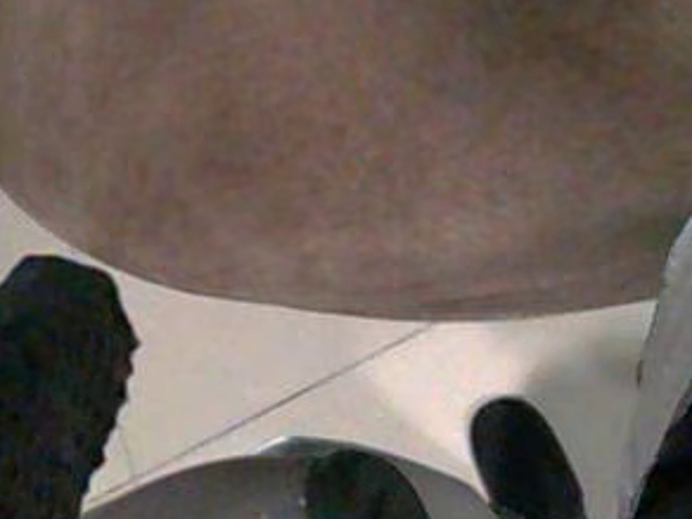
<question>At what distance from the camera does the surface at (567, 17) appear?</question>
<answer>330 mm</answer>
<question>the surface at (250, 233) further than 200 mm from cam</question>
<answer>yes</answer>
<question>How much distance separates the camera from the surface at (285, 164)?</question>
<answer>401 mm</answer>
<question>Determine the additional camera distance of the surface at (176, 235) over the surface at (219, 501).</question>
<answer>105 mm</answer>
<question>the depth at the surface at (238, 46)?</question>
<answer>403 mm</answer>
<question>How far back from the lens is the surface at (148, 131)?</question>
<answer>443 mm</answer>
